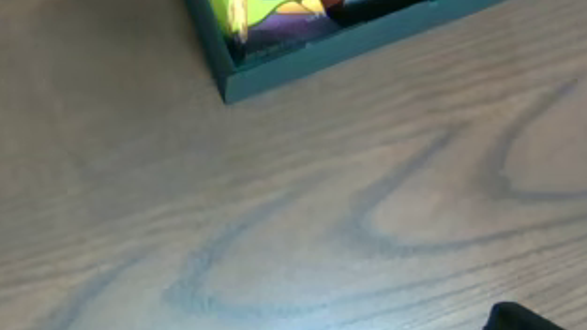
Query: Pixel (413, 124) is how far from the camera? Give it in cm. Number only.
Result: 41.3
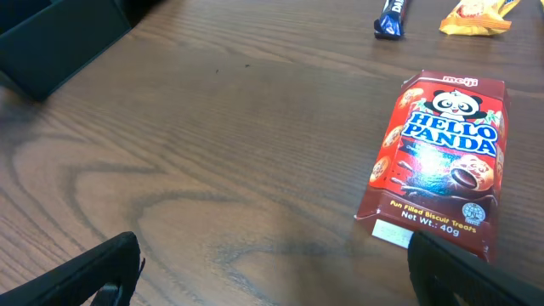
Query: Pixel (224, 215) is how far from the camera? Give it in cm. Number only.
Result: 22.5
